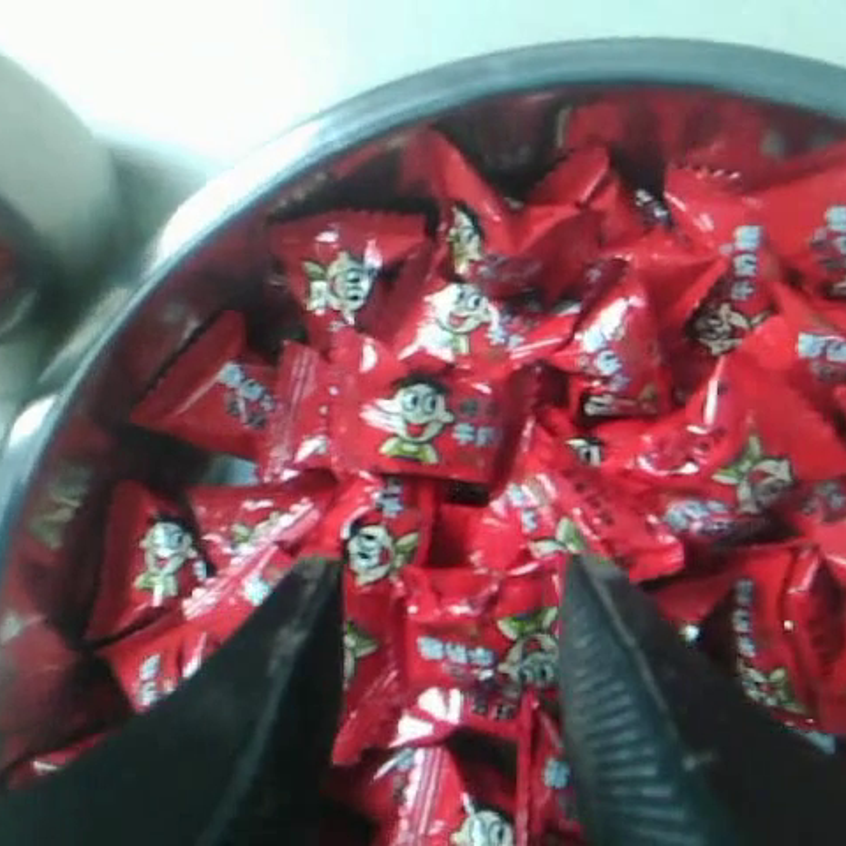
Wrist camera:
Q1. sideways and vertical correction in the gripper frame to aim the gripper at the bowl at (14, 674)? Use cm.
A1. left by 8.2 cm, then down by 3.6 cm

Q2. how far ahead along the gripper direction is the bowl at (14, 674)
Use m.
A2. about 0.035 m

